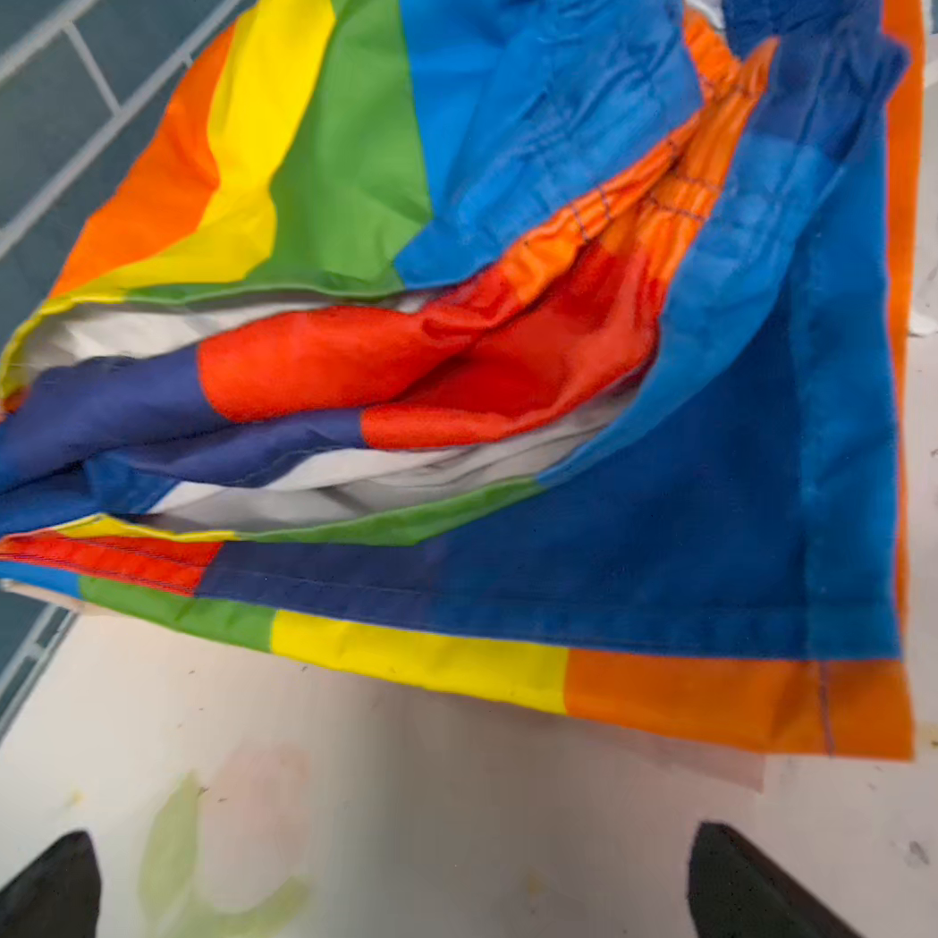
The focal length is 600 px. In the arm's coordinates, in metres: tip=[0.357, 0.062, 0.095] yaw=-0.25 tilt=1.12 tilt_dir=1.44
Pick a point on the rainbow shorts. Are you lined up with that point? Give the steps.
Rainbow shorts: at (484, 385)
Going straight down, the gripper lands at: (465, 902)
Offset right in the picture ≈ 0.025 m
Offset up in the picture ≈ 0.077 m
Picture right, in the arm's axes = (cos(yaw), sin(yaw)) = (cos(-0.25), sin(-0.25)) = (0.969, -0.247)
Picture up, in the arm's axes = (-sin(yaw), cos(yaw)) = (0.247, 0.969)
Move = offset right × picture right + offset up × picture up = 0.025 × (0.969, -0.247) + 0.077 × (0.247, 0.969) = (0.043, 0.068) m
Target = tip + move = (0.357, 0.062) + (0.043, 0.068) = (0.400, 0.130) m
Distance to move = √(0.043² + 0.068²) = 0.080 m
Lined up (within 0.02 m)? 0.080 ≥ 0.02, so no
